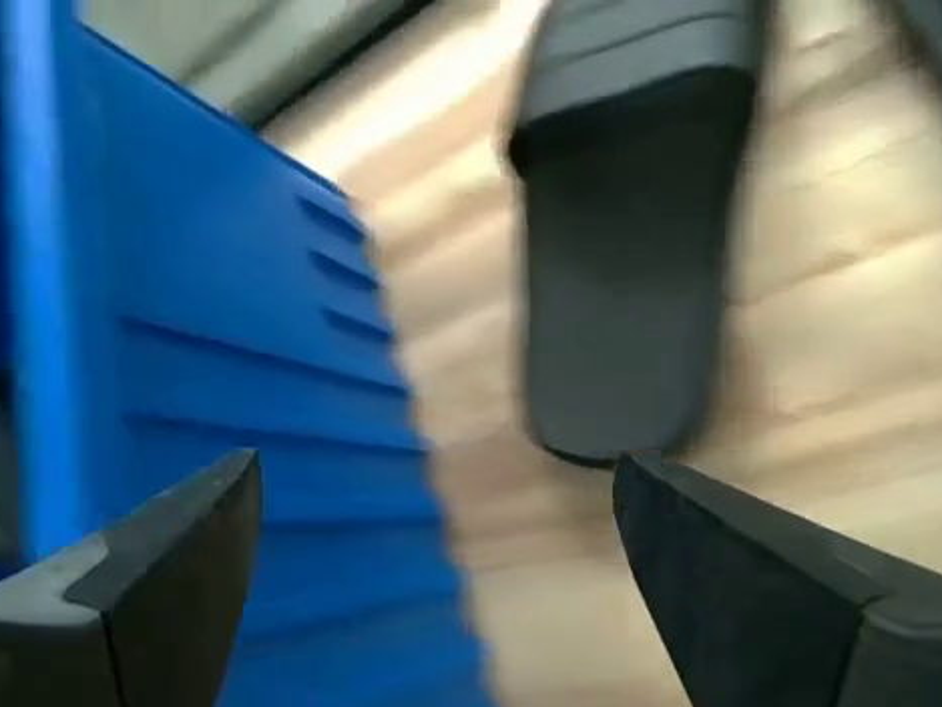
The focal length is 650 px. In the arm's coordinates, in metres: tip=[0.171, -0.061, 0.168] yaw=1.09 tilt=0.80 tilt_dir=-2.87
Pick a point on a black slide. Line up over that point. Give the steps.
Black slide: at (641, 77)
Going straight down, the gripper lands at: (676, 481)
Offset right in the image ≈ 0.009 m (measured parallel to the ground, though from here the point appears left of the landing spot)
Offset up in the image ≈ 0.142 m
Image right, in the arm's axes = (cos(yaw), sin(yaw)) = (cos(1.09), sin(1.09)) = (0.462, 0.887)
Image up, in the arm's axes = (-sin(yaw), cos(yaw)) = (-0.887, 0.462)
Move = offset right · image right + offset up · image up = 0.009 · (0.462, 0.887) + 0.142 · (-0.887, 0.462) = (-0.122, 0.074) m
Target = tip + move = (0.171, -0.061) + (-0.122, 0.074) = (0.049, 0.013) m
Length of the move = √((-0.122)² + 0.074²) = 0.143 m
Lined up before moving (within 0.02 m)? 0.143 ≥ 0.02, so no
